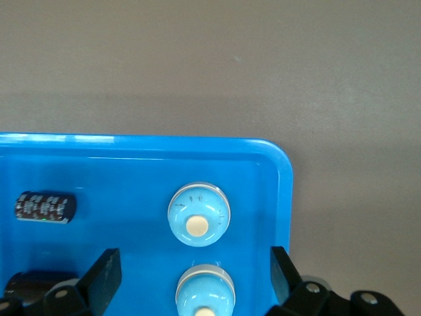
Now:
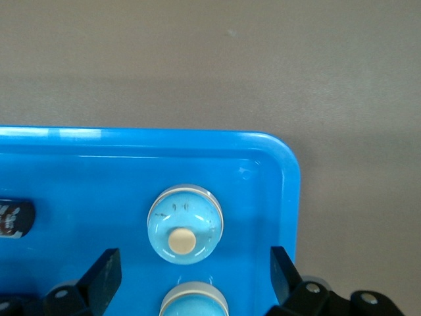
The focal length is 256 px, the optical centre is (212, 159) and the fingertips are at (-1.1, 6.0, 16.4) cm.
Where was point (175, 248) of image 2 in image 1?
[192, 231]
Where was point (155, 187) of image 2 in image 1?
[174, 184]
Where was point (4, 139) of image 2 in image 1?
[51, 144]
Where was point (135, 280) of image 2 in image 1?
[156, 262]
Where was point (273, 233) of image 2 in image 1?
[271, 224]
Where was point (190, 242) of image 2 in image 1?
[203, 227]
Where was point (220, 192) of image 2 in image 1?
[227, 188]
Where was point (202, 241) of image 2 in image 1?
[213, 227]
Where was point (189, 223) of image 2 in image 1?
[203, 212]
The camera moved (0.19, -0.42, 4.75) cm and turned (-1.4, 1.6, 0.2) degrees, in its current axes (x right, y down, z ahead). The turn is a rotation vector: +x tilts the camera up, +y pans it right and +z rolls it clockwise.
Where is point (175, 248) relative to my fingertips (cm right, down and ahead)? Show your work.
In image 1: (192, 231)
Lens distortion: small
Corrected for the turn = (192, 231) rotated by (1.4, -1.6, -0.2) degrees = (185, 225)
Disparity in y = 225 - 248 = -23 px
Pixels from centre = 225 - 159 = 66 px
Depth = (focal length * move down - pixels from centre * move ahead) / disparity = (256 * (-0.42) - 66 * 4.75) / (-23) = (-107.52 - 313.5) / (-23) = -421.02 / (-23) = 18.3 cm
Right of the camera = (x - centre x) * depth / focal length = (175 - 212) * 18.3 / 256 = -2.6 cm
Down from the camera = (y - centre y) * depth / focal length = (248 - 159) * 18.3 / 256 = 6.4 cm
Offset = (right, down, depth) - fingertips = (-2.6, 6.4, 18.3) - (-1.1, 6.0, 16.4) = (-1.5, 0.4, 1.9) cm
Between the fingers? no
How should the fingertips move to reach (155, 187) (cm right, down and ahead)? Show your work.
In image 1: (174, 184)
Lens distortion: small
Corrected for the turn = (174, 184) rotated by (1.4, -1.6, -0.2) degrees = (167, 178)
Disparity in x = 167 - 155 = 12 px
Pixels from centre = 167 - 212 = -45 px
Depth = (focal length * move right - pixels from centre * move ahead) / disparity = (256 * 0.19 - (-45) * 4.75) / 12 = (48.64 - (-213.75)) / 12 = 262.39 / 12 = 21.9 cm
Right of the camera = (x - centre x) * depth / focal length = (155 - 212) * 21.9 / 256 = -4.9 cm
Down from the camera = (y - centre y) * depth / focal length = (187 - 159) * 21.9 / 256 = 2.4 cm
Offset = (right, down, depth) - fingertips = (-4.9, 2.4, 21.9) - (-1.1, 6.0, 16.4) = (-3.8, -3.6, 5.5) cm
Between the fingers? no
